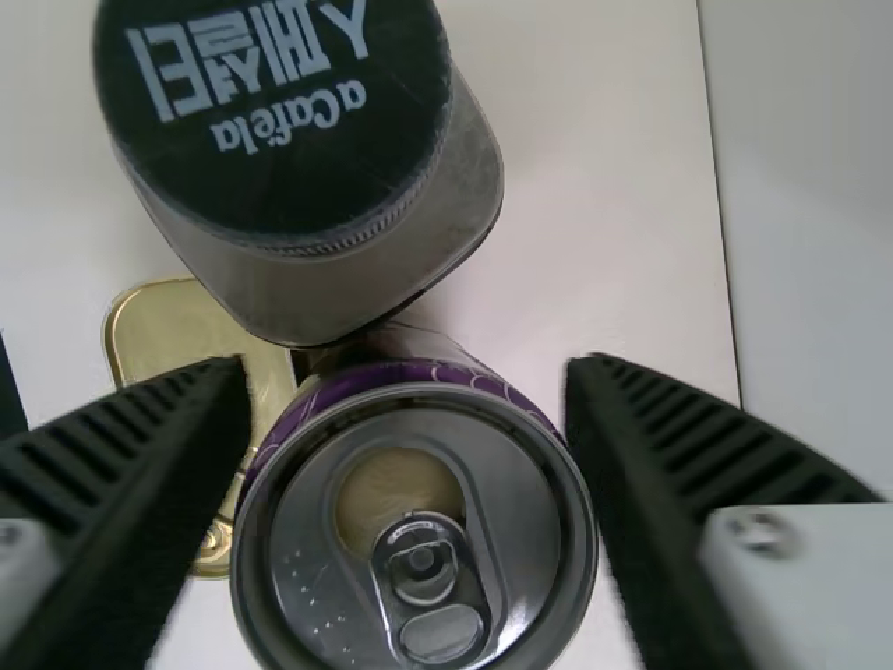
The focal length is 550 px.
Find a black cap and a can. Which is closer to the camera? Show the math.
Black cap: at (283, 122), depth ≈ 6.0 cm
Can: at (416, 524), depth ≈ 8.2 cm
Depths: 6.0 < 8.2
Closer: black cap
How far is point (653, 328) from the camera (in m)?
0.244
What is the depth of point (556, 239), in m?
0.234
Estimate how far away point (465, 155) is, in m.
0.096
